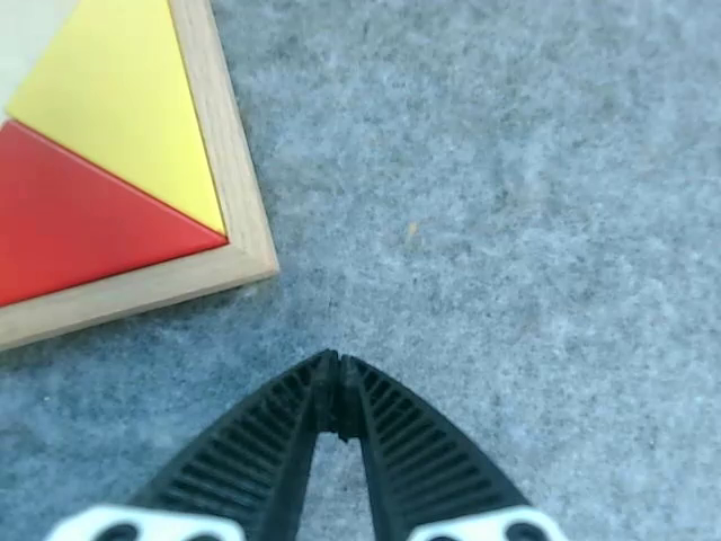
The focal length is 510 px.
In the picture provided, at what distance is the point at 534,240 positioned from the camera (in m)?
0.142

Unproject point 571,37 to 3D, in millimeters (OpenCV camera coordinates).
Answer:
(58, -69, 150)

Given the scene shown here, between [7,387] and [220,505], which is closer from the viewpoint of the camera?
[220,505]

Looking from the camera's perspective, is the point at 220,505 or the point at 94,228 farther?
the point at 94,228

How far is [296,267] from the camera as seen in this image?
5.51 inches

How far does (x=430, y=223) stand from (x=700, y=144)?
0.266 ft

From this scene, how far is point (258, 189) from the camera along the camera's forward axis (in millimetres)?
138

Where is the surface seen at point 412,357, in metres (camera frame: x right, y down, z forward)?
(0.011, 0.024, 0.138)

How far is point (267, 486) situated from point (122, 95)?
10.9cm

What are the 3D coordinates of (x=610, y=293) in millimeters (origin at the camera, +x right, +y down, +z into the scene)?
(65, 6, 140)

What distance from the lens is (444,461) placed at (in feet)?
0.291

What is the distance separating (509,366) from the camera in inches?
5.42

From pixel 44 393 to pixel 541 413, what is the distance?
132 millimetres

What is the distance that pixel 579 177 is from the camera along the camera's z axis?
14.5 centimetres

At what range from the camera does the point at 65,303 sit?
130mm

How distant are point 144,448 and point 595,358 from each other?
0.400 feet

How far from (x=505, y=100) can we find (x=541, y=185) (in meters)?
0.027

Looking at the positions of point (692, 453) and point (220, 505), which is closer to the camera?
point (220, 505)

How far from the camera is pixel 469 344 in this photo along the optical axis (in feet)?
0.453

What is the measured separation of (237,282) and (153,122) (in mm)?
48

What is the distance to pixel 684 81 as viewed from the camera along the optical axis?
5.85 inches
